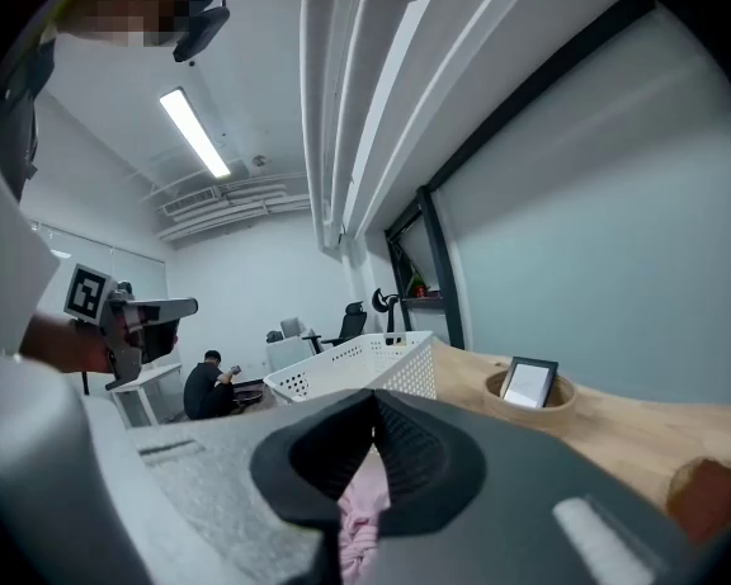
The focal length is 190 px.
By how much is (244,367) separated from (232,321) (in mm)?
802

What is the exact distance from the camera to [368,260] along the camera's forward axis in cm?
228.5

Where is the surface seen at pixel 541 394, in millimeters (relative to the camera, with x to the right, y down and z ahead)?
(359, 208, 272)

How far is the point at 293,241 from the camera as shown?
10.228 feet

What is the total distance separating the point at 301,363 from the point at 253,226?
337.2 centimetres

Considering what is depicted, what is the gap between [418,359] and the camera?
15.24 inches

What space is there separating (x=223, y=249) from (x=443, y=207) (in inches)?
133.79

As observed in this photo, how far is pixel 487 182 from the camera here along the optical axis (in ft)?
2.805

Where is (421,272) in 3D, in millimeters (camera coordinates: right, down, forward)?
(664, -242, 2177)

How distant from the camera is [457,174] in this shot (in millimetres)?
1051

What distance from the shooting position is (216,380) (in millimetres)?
1740

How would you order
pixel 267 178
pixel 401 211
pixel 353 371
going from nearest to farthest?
1. pixel 353 371
2. pixel 401 211
3. pixel 267 178

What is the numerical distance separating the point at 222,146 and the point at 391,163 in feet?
7.840

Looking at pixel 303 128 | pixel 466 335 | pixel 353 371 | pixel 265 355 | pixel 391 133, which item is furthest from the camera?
pixel 265 355

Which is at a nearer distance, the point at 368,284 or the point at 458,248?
the point at 458,248

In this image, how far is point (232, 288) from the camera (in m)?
2.855

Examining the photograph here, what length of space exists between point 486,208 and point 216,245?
3805 mm

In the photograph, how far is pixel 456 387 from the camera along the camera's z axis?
0.522 meters

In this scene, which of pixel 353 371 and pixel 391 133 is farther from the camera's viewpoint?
pixel 391 133

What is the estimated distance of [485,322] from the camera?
3.702 feet

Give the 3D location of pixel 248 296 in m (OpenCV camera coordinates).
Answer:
(-1.955, 0.055, 2.910)

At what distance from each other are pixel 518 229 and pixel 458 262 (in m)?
0.520

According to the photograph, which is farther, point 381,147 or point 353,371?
point 381,147
